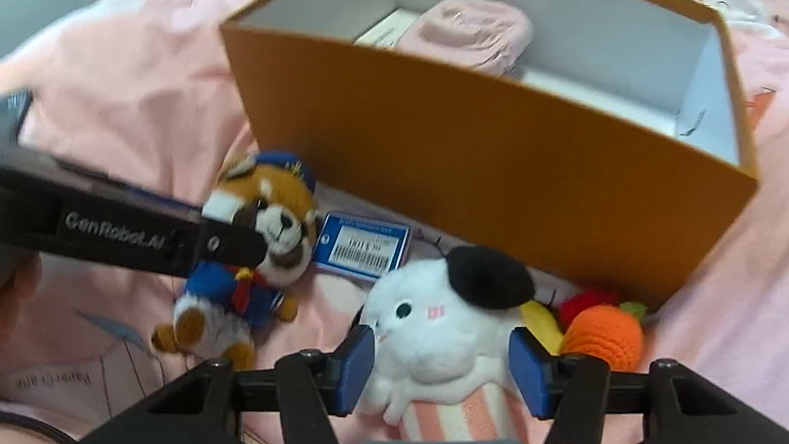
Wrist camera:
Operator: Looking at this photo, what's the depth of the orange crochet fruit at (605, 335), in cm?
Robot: 19.8
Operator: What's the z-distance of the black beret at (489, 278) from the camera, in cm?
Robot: 17.7
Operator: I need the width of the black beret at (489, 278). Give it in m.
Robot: 0.035
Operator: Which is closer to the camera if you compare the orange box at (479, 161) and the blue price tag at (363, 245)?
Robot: orange box
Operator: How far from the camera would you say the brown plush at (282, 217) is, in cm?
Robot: 20.1
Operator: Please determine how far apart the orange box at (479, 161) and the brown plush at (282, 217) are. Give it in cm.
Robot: 10.2
